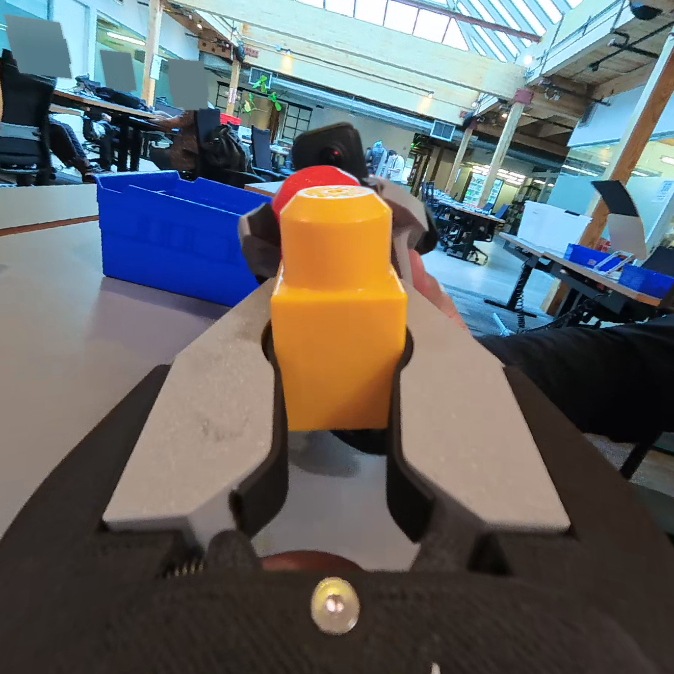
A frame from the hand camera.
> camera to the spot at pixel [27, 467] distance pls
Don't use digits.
Twenty-one centimetres
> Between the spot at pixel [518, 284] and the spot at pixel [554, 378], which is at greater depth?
The spot at pixel [518, 284]
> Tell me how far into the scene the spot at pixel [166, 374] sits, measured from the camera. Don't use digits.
Nine centimetres
